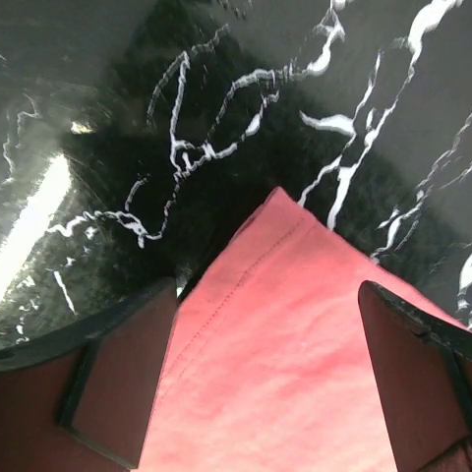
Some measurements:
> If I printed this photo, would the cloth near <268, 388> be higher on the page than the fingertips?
No.
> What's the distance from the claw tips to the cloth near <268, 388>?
It's 6.3 centimeters.
